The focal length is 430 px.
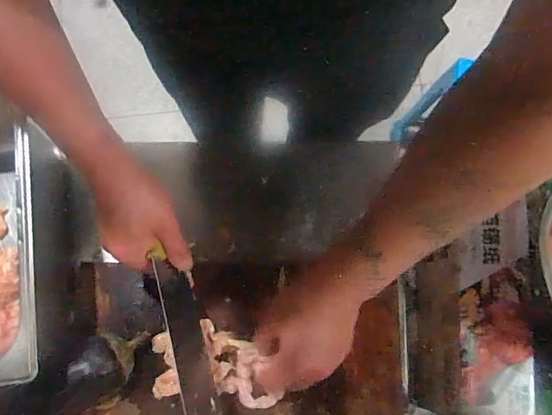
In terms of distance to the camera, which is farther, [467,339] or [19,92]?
[467,339]

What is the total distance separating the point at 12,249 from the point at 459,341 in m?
0.54

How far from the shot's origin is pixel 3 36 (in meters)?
0.33

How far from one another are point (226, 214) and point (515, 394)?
1.174 feet

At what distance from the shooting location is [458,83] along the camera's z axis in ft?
1.07

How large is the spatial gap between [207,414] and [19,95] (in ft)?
1.21

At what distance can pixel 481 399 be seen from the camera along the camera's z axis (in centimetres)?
44.0

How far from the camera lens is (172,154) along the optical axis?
46.7 centimetres

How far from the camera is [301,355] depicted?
40.3cm

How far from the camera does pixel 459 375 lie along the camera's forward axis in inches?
17.82

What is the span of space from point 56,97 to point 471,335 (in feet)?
1.53

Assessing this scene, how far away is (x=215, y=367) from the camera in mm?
466

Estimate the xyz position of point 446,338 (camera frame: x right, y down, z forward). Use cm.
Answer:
(19.0, 14.7, 47.8)

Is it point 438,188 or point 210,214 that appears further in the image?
point 210,214

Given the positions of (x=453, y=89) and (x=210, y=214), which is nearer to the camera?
(x=453, y=89)

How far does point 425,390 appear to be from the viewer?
492mm

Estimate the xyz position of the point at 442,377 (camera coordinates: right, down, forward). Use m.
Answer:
(0.185, 0.190, 0.474)

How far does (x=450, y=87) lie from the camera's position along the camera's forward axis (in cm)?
33.1

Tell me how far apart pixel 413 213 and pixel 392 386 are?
22.2cm

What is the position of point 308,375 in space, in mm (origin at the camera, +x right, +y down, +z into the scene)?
(32, 164, 408)

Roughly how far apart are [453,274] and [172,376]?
33.5cm

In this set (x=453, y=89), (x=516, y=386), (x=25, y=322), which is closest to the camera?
(x=453, y=89)

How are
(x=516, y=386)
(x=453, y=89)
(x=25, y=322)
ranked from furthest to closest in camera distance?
1. (x=516, y=386)
2. (x=25, y=322)
3. (x=453, y=89)
